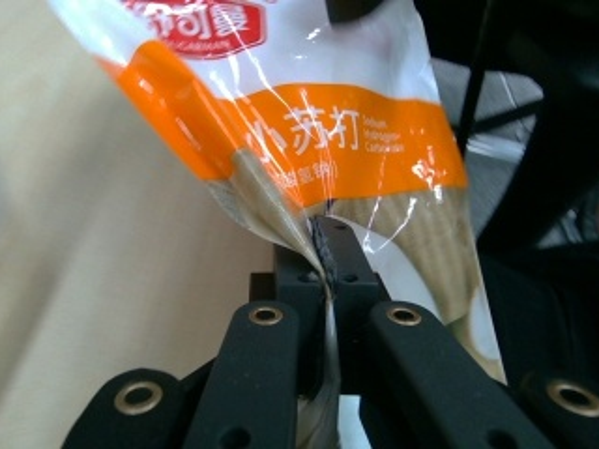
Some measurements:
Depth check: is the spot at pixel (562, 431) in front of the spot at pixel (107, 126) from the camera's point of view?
Yes.

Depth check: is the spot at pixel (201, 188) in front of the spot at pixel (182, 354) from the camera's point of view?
No.

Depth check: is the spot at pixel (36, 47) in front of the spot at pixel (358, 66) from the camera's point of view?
No.

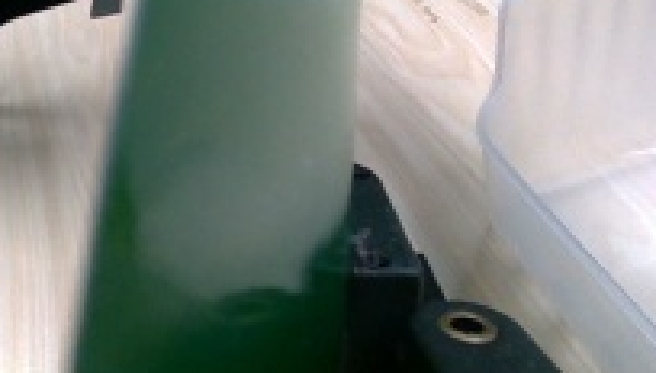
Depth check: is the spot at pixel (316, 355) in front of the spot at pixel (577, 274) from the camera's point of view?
Yes.

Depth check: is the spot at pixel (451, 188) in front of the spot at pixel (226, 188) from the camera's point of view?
No.

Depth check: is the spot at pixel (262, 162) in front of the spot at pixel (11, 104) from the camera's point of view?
Yes.

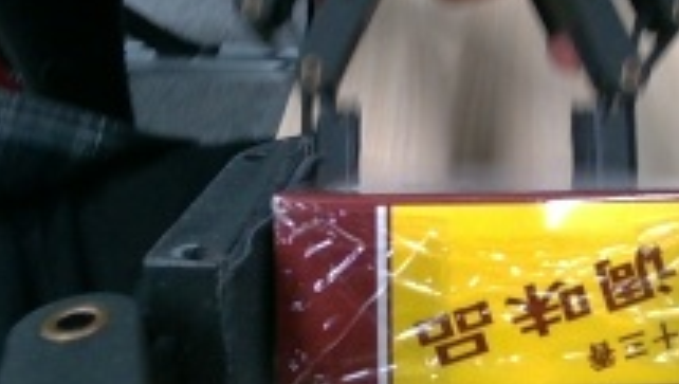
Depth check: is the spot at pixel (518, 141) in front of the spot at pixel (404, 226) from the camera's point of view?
No.

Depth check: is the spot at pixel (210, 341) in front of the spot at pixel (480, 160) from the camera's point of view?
Yes.

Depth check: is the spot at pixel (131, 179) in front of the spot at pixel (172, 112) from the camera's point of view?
Yes.

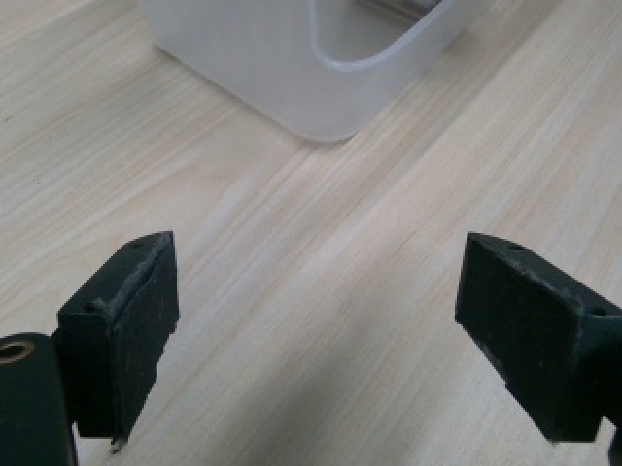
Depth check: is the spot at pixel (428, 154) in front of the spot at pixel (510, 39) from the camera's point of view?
Yes.

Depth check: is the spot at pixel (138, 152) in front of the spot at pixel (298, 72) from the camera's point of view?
No.

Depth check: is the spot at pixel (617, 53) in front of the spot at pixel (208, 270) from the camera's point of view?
No.

